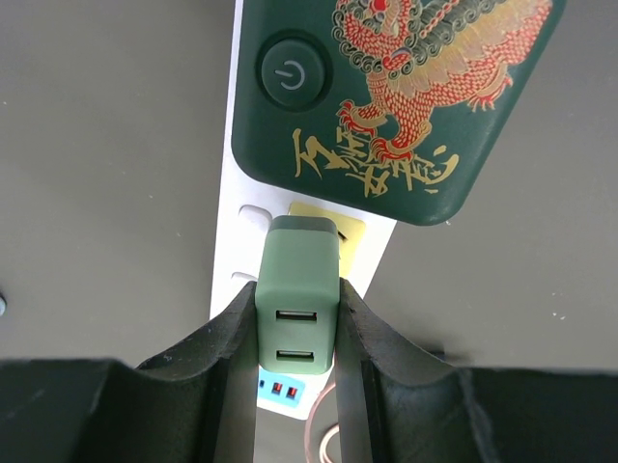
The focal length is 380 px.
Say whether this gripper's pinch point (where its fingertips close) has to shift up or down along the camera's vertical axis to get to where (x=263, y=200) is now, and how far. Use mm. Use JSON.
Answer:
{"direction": "up", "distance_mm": 35}

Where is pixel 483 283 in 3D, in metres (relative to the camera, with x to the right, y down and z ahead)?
(0.094, 0.026, 0.202)

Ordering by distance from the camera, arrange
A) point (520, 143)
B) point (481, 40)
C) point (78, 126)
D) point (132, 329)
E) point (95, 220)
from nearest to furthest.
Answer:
point (481, 40)
point (520, 143)
point (78, 126)
point (95, 220)
point (132, 329)

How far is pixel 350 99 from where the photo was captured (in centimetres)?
7.5

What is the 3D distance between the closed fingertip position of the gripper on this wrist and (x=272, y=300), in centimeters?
3.5

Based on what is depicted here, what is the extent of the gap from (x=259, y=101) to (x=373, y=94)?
23mm

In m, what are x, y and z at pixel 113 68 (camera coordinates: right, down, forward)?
(-0.091, -0.078, 0.175)

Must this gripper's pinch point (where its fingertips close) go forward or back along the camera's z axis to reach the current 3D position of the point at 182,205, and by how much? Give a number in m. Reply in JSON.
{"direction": "forward", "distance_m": 0.065}

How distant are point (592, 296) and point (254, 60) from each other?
8.20 inches

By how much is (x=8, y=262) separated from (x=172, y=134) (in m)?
0.19

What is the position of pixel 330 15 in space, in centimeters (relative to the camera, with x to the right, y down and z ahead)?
(0.4, -3.9, 6.7)

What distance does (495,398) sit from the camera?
3.2 cm

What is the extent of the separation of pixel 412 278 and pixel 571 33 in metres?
0.13

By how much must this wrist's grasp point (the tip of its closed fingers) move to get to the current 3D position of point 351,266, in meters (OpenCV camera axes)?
(0.023, -0.006, 0.023)

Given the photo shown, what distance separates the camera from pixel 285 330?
0.12 metres

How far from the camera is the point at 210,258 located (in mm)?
232

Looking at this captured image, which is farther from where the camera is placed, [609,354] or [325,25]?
[609,354]

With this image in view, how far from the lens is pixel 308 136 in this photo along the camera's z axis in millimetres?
81

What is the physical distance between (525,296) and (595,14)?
132 millimetres

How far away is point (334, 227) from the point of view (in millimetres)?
138

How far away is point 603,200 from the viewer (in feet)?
0.54

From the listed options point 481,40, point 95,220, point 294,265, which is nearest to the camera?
point 481,40

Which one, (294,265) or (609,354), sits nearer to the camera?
(294,265)

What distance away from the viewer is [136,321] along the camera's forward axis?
0.942 feet

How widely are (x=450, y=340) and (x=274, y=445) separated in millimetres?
219

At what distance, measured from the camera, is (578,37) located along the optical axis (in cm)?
13.3
